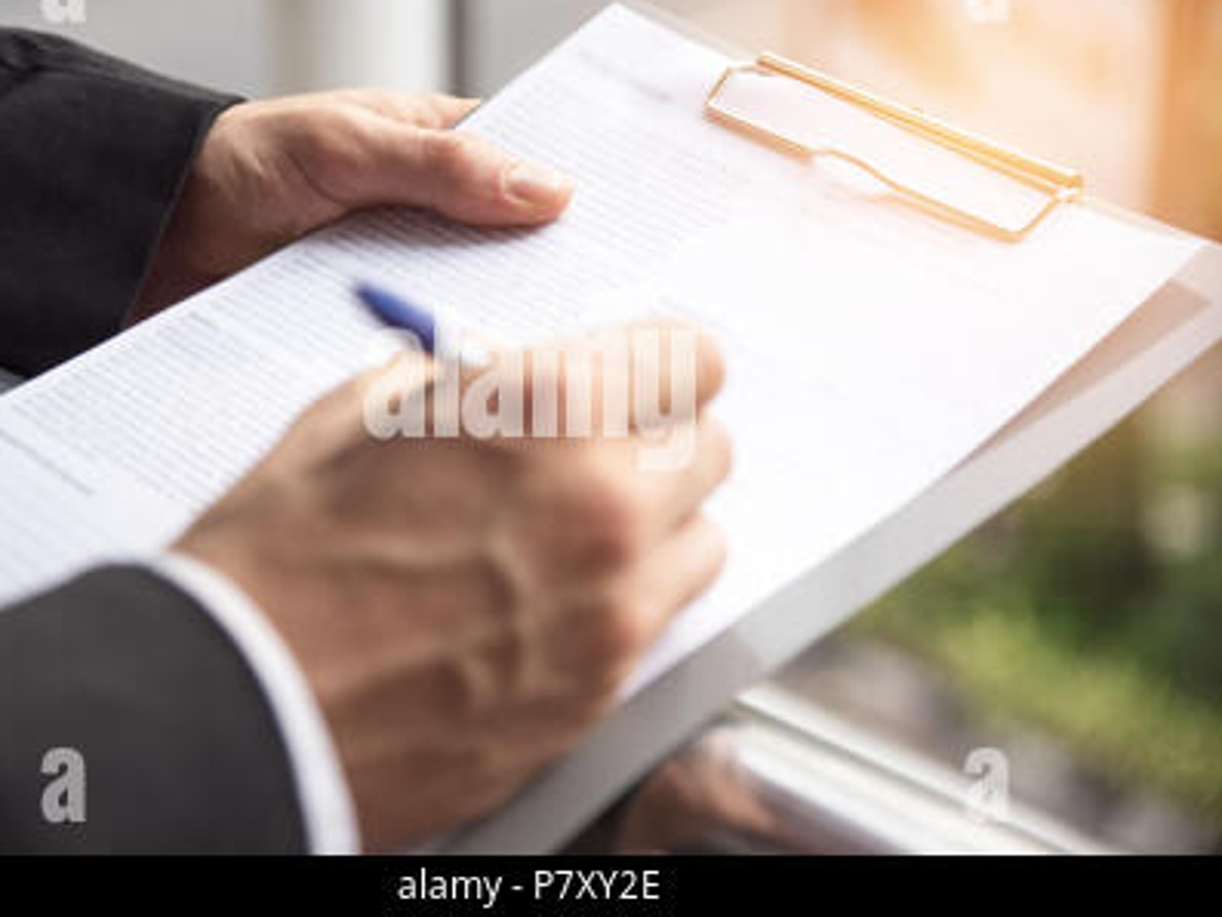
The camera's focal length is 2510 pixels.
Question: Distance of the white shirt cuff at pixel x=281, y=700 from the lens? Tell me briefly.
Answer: 54.3 cm, roughly.

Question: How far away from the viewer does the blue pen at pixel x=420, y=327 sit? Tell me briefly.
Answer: About 67.1 cm.

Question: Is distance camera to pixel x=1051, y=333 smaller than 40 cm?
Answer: no

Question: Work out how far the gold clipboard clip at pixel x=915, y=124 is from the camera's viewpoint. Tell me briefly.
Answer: I'd estimate 74.5 cm.

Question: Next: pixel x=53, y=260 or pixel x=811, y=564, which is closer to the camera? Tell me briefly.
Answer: It's pixel x=811, y=564.

